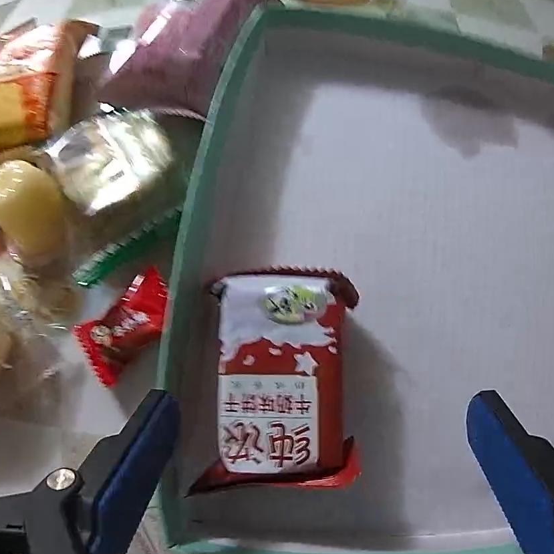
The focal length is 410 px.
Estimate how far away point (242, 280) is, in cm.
13.4
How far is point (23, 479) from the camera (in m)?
0.131
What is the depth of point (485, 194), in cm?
17.8
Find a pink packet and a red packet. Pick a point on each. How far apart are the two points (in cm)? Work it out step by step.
Pink packet: at (186, 38), depth: about 14.9 cm
Red packet: at (279, 319), depth: about 12.9 cm
Offset across the image: about 12.7 cm
Depth offset = 14.9 - 12.9 = 2.0 cm
Total distance = sqrt(offset across the image^2 + depth offset^2) = sqrt(12.7^2 + 2.0^2) = 12.9 cm
